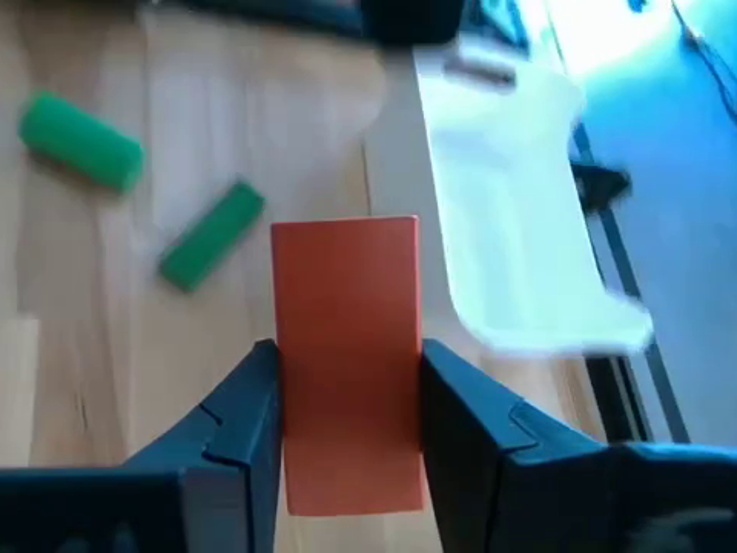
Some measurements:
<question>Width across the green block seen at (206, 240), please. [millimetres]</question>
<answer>23 millimetres</answer>
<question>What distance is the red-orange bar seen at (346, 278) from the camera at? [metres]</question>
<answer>0.10 metres</answer>
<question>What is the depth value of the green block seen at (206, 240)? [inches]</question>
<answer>11 inches</answer>
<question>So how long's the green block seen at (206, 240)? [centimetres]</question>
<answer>8 centimetres</answer>
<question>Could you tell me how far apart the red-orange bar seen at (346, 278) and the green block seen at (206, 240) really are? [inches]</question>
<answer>8 inches</answer>
